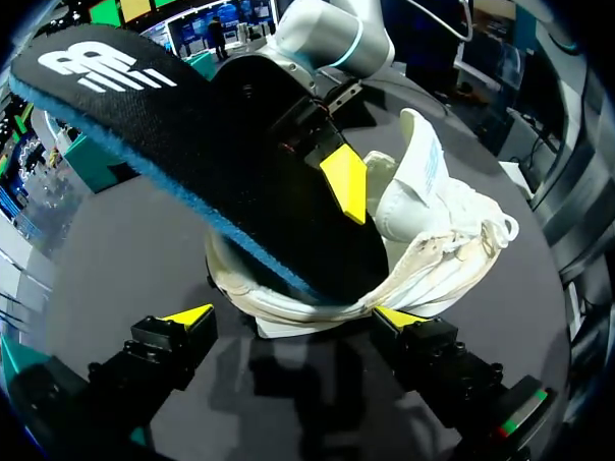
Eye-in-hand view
Question: Say the depth of point (388, 370). Report lengths in mm.
Answer: 149 millimetres

Question: Give the depth of point (199, 371) relative to the camera. Report lengths in mm.
Answer: 154 millimetres

Question: nearer the camera? point (319, 314) or point (376, 370)
Answer: point (319, 314)

Question: How much further from the lens than point (315, 112) is point (292, 334)? Report lengths in mm.
Answer: 23 millimetres

Question: Report the depth value at point (162, 200). Report lengths in mm.
Answer: 277 millimetres

Question: Estimate the real-world distance between point (199, 371) and point (388, 370). Report lengths in mm.
Answer: 175 millimetres

